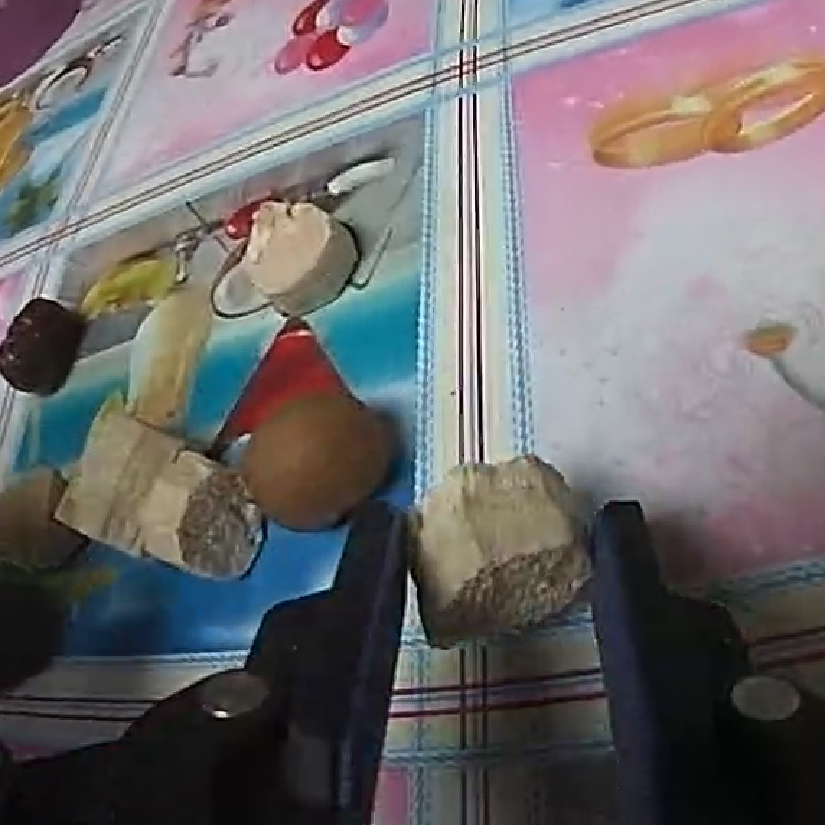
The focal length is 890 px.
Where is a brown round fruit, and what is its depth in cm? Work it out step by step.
Location: (322, 455)
Edges: (258, 504), (376, 411)
Span in pixels = sqrt((376 - 258)^2 + (504 - 411)^2) = 150 px
True span: about 2.6 cm
Depth = focal length * true span / span in pixels = 890 * 2.6 / 150 = 15.4 cm
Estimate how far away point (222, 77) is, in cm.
27.4
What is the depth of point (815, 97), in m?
0.168
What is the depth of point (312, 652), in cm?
8.6
